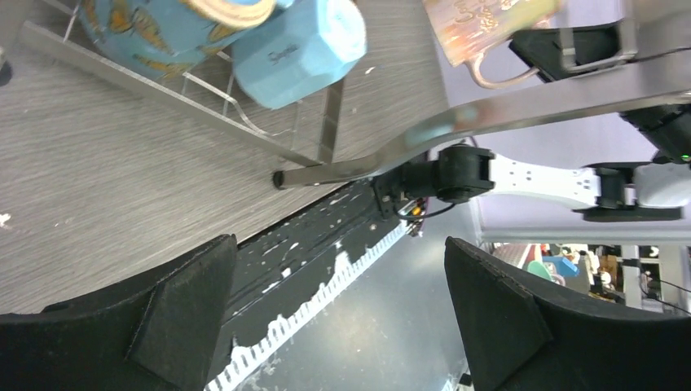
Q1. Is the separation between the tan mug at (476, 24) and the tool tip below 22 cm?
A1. no

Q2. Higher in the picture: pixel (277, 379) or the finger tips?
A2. the finger tips

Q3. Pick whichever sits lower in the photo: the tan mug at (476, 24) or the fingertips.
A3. the fingertips

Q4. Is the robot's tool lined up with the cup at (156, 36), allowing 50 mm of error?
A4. no

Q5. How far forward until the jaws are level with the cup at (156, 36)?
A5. 0.136 m

